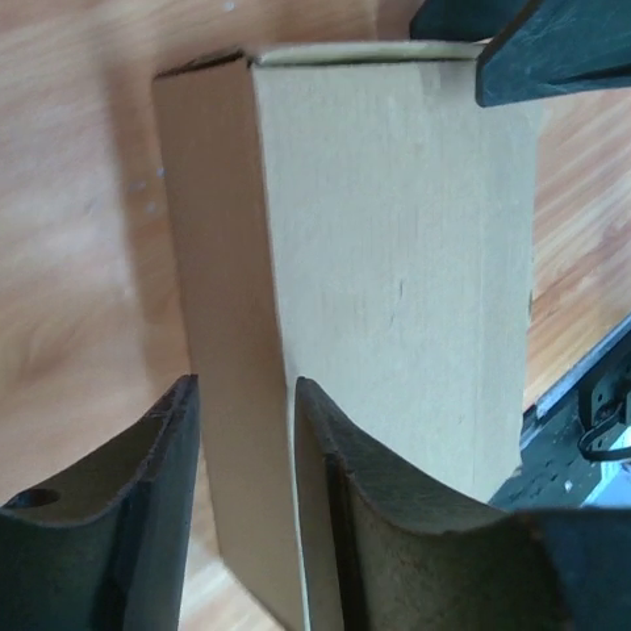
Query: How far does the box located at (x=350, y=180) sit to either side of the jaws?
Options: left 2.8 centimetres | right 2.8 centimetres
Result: right 2.8 centimetres
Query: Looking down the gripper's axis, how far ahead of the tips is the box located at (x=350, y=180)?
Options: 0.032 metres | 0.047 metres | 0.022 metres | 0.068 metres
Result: 0.047 metres
